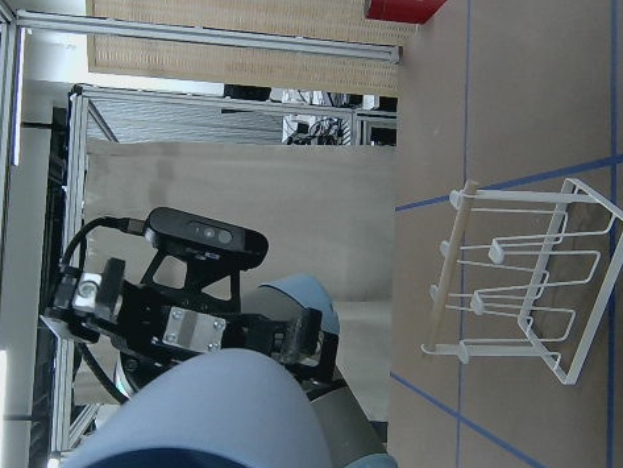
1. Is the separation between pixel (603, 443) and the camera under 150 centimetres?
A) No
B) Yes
B
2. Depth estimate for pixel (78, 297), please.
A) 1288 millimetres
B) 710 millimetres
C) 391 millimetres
C
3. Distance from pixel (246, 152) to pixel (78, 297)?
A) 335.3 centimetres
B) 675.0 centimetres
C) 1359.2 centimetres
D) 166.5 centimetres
D
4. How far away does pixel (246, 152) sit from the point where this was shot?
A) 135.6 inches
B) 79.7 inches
B
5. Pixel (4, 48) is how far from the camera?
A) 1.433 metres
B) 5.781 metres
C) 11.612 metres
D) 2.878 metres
A
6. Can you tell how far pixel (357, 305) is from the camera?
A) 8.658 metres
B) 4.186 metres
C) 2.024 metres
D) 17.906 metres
C
